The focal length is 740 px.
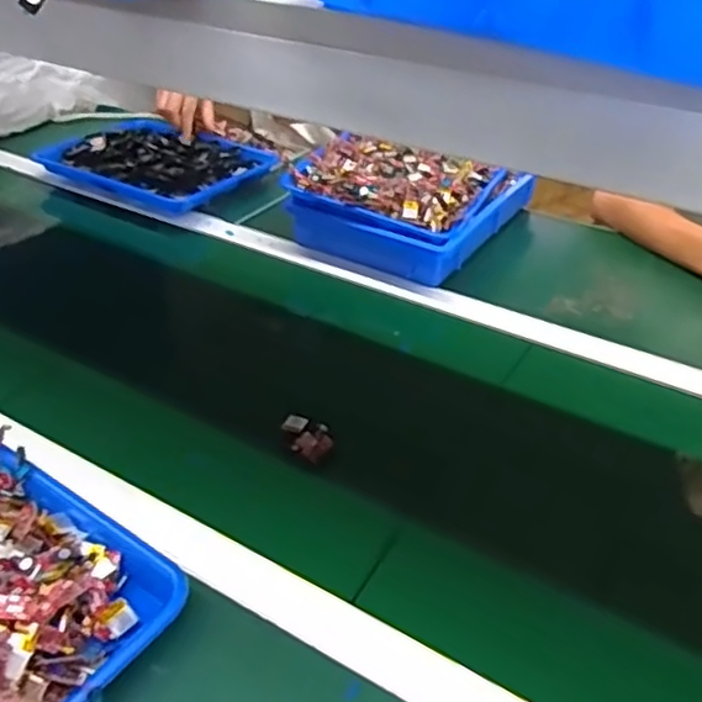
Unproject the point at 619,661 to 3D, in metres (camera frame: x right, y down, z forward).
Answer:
(0.201, 0.227, 0.572)

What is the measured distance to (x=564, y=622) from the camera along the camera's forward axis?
1.943 ft

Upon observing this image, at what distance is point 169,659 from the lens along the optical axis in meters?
0.507

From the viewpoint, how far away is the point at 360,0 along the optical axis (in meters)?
0.307

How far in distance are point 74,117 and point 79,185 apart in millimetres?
284

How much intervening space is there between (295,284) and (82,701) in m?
0.585

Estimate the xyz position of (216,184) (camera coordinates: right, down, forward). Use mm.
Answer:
(-192, -245, 1046)

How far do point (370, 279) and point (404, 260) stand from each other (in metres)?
0.068

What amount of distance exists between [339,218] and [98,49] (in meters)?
0.526

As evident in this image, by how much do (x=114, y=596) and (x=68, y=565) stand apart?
4.5 cm

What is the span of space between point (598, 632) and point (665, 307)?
55.9 cm

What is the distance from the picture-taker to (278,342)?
4.815ft

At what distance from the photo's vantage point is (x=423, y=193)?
0.907 metres

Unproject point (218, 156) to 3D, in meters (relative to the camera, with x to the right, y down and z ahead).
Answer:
(-0.204, -0.309, 1.129)

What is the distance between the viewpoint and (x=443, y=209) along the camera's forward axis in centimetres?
90.4

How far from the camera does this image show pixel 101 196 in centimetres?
107.5

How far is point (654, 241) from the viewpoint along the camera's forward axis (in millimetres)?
955

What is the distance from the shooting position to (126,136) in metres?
1.167
